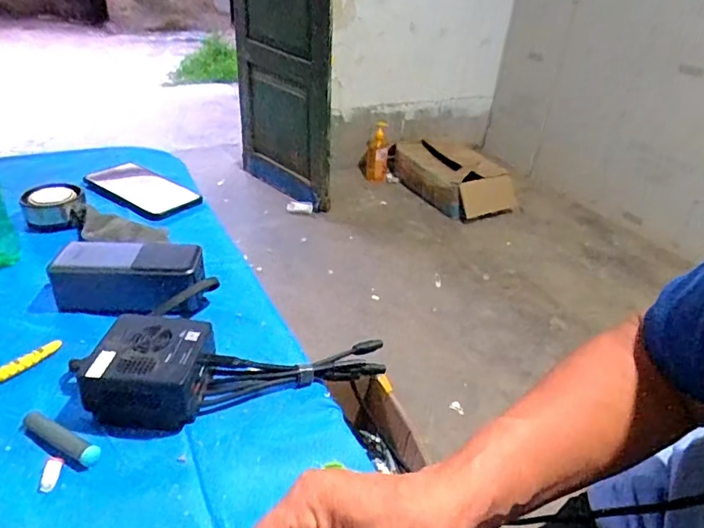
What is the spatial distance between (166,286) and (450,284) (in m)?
1.177

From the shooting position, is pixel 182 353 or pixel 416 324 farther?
pixel 416 324

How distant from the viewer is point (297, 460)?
1.218 feet

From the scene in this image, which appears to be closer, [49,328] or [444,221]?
[49,328]

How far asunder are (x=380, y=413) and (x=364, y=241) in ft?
2.734

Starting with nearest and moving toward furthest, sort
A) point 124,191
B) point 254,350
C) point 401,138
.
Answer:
1. point 254,350
2. point 124,191
3. point 401,138

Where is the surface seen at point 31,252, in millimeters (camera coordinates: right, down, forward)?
(-360, -14, 586)

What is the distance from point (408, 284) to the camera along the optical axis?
5.147 ft

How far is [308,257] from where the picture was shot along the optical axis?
67.53 inches

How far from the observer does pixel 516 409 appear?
0.326m

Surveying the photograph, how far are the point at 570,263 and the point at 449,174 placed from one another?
2.057ft

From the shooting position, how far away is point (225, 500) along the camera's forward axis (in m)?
0.342

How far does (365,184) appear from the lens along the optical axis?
6.864ft

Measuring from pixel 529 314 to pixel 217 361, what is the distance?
47.43 inches

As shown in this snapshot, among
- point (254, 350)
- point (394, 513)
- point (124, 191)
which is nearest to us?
point (394, 513)

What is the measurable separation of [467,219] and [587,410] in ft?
5.454

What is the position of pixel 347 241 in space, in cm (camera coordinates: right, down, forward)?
(-1.4, -7.7, 174.8)

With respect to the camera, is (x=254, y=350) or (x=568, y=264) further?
(x=568, y=264)

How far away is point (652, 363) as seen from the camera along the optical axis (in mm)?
348

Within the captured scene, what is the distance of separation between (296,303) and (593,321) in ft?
2.915

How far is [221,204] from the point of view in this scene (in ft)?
6.434

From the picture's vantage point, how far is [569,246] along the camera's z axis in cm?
174.9

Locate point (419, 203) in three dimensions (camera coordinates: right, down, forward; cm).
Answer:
(26.7, -23.9, 198.1)
